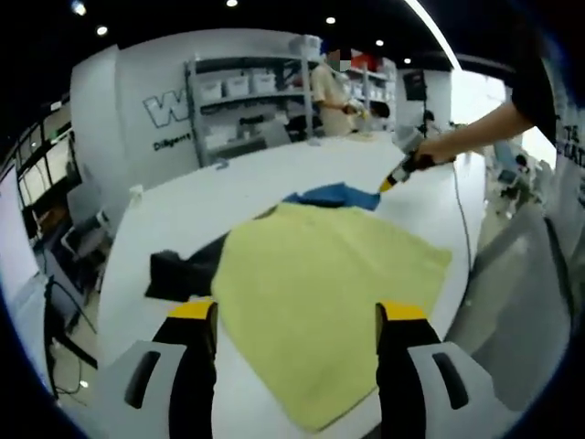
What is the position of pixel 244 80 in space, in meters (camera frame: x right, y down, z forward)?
(-0.635, -1.680, 1.852)

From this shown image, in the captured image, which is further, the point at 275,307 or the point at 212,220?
the point at 212,220

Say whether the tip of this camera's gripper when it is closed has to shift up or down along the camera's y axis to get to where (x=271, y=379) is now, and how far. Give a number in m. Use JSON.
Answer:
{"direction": "down", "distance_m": 0.130}

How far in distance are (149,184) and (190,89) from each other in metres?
1.411

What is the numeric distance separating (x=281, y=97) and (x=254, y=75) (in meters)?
0.976

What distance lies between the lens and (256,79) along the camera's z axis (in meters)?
1.887

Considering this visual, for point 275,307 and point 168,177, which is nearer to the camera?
point 275,307

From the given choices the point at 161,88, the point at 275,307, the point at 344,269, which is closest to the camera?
the point at 275,307

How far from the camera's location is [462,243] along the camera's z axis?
1.017 ft

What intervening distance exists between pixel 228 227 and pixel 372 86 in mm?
4360

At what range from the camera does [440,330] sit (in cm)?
18.0

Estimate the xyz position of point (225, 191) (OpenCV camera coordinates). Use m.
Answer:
(-0.250, -0.099, 0.642)

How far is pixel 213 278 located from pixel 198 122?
6.752 feet

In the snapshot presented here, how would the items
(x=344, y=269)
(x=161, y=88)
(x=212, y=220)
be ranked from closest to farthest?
(x=344, y=269), (x=212, y=220), (x=161, y=88)

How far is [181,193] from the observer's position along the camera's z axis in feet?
2.246

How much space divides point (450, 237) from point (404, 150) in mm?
224

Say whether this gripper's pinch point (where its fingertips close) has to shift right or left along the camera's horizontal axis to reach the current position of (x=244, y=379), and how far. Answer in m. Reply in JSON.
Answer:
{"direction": "left", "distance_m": 0.059}

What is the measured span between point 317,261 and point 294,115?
3264 mm

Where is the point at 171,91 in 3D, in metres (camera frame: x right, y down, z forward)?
(-1.679, -1.710, 1.763)

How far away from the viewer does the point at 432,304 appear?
0.719 ft

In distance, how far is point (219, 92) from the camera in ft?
5.766

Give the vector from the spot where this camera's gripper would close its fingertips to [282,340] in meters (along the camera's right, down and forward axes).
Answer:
(-0.015, 0.099, 0.084)

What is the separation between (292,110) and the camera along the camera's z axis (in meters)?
2.962

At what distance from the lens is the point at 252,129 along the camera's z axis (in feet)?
7.473

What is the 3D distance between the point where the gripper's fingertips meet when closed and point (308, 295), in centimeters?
15.4

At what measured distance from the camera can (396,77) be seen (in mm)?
3602

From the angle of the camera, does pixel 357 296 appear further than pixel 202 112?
No
